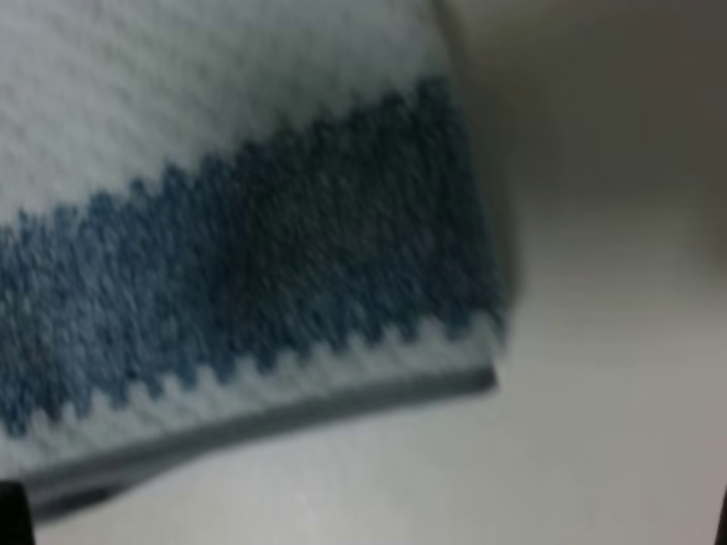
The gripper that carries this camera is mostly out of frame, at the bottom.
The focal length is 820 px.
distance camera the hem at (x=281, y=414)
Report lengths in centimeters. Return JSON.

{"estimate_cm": 18.6}

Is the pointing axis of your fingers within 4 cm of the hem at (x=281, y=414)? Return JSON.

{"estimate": true}

